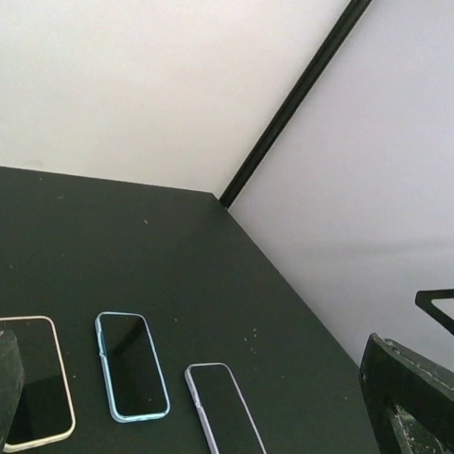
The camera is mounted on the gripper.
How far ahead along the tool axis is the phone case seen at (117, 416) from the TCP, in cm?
I'd say 21.5 cm.

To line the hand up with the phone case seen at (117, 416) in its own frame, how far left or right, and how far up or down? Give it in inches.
The alignment correction needed for the phone case seen at (117, 416) in the end effector's frame is 3.4 in left and 11.9 in down.

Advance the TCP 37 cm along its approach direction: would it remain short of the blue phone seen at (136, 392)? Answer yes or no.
No.

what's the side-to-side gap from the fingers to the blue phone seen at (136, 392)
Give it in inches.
2.8 in left to line up with the blue phone seen at (136, 392).

